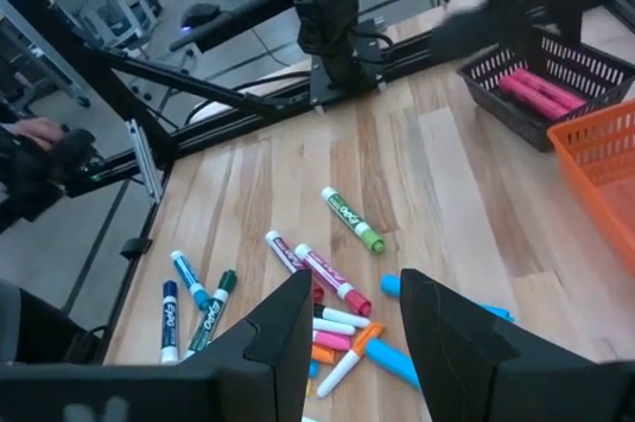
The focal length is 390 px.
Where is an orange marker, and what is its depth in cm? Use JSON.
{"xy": [374, 330], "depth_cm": 36.0}
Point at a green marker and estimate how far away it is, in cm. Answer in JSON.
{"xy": [369, 236], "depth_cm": 42.3}
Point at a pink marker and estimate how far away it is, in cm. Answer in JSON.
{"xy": [359, 304], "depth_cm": 38.0}
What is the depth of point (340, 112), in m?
0.615
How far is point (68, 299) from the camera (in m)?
1.951
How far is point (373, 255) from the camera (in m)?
0.424
